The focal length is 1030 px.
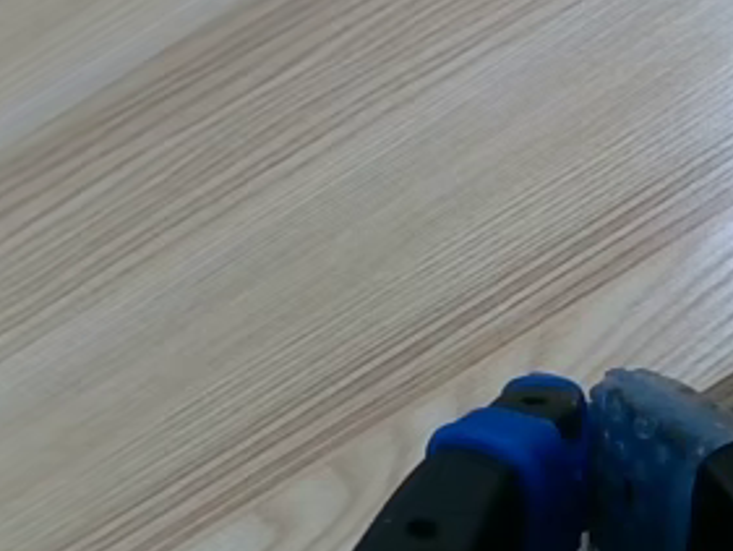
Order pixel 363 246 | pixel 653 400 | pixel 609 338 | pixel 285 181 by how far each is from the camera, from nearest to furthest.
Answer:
pixel 653 400 → pixel 609 338 → pixel 363 246 → pixel 285 181

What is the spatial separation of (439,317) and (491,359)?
0.76 inches

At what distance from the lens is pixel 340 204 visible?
0.935 feet

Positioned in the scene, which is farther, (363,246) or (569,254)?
(363,246)

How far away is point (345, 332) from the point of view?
262 millimetres

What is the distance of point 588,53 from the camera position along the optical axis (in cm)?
27.6

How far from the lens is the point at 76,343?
299mm

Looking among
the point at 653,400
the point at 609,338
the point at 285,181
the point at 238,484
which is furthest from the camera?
the point at 285,181

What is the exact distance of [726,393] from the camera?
8.47 inches

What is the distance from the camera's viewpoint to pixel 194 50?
344 mm

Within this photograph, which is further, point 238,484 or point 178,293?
point 178,293

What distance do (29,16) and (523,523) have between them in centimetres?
33.8

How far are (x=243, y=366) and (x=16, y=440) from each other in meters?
0.069

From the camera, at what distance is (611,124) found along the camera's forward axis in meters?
0.261

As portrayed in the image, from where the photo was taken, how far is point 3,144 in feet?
1.176

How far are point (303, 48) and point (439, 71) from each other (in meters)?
0.049

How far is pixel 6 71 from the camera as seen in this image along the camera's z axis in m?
0.380

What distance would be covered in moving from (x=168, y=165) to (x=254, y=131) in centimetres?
2.9

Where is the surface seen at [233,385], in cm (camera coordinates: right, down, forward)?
(-3.3, 2.8, 26.8)

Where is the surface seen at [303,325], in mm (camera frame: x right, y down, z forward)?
(-16, 13, 269)

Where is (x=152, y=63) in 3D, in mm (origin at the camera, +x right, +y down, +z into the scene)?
(-67, -67, 349)

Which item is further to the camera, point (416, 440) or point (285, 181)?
point (285, 181)

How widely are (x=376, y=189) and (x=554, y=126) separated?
5.0 cm
